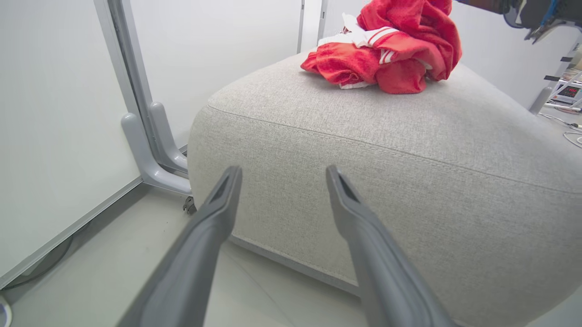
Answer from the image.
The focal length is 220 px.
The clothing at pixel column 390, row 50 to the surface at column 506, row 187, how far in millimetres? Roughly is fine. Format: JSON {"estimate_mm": 198}
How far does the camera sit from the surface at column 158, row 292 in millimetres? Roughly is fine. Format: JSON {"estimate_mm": 53}
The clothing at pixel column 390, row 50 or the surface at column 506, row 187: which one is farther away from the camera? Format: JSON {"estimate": "clothing at pixel column 390, row 50"}
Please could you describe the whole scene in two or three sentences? A large, rounded seat covered in light grey fabric stands on a pale floor, with a rumpled red and white cloth item on top. White panels with grey metal supports stand behind it and to the left, and part of some dark equipment shows at the upper right. The two dark fingers of a gripper reach in from the bottom of the view.
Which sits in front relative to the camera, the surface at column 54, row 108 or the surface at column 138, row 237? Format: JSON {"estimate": "surface at column 54, row 108"}
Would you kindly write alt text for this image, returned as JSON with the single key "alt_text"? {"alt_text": "Wrist-camera view of a light grey fabric seat with a bunched-up red and white piece of fabric on it, with white panels behind."}
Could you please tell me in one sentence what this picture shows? A gripper's two dark fingers point towards a grey upholstered seat with a crumpled red and white cloth item lying on top.
